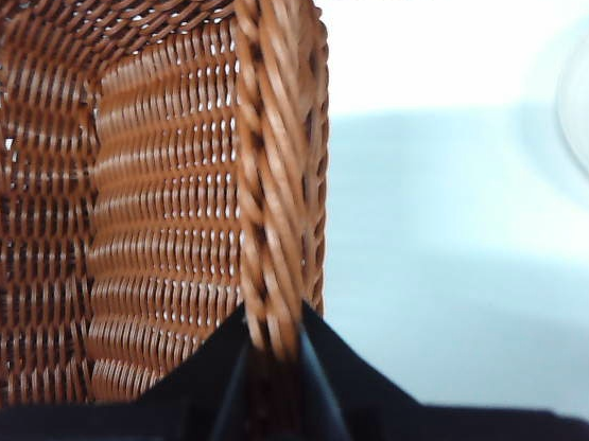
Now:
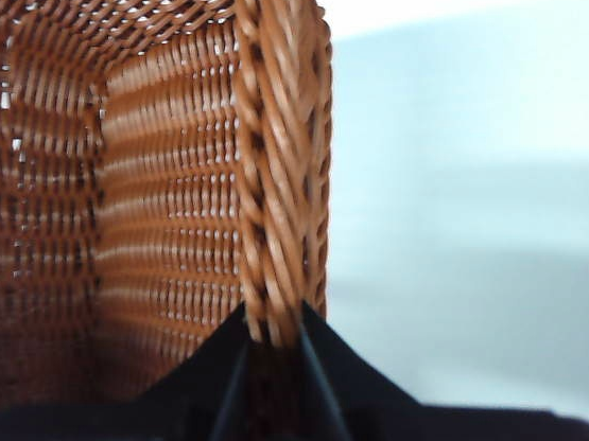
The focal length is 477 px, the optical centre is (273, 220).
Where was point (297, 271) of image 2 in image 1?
moved
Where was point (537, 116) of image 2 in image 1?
[452, 172]
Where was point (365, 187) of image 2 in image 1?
hidden
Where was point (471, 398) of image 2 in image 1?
hidden
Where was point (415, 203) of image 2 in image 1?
[357, 227]
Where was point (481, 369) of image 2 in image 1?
[393, 356]
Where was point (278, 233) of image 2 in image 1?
moved
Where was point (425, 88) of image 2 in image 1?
[373, 142]
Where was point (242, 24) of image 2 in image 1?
moved
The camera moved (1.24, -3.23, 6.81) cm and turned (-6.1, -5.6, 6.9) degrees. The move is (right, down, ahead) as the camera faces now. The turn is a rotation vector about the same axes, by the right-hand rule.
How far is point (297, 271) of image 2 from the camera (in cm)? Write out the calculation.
Same point in image 1: it moved, so can't triangulate
Estimated depth ≈ 11.1 cm
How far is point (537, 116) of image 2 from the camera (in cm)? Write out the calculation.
Same point in image 1: (452, 172)
Lens distortion: small
Corrected for the turn = (452, 172) rotated by (6.1, 5.6, -6.9) degrees = (501, 91)
Parallax in x = 501 - 537 = -36 px
Pixels from centre = 501 - 273 = 228 px
Depth = (focal length · move right - pixels from centre · move ahead) / parallax = (477 · 1.24 - 228 · 6.81) / (-36) = (591.48 - 1552.68) / (-36) = -961.2 / (-36) = 26.7 cm
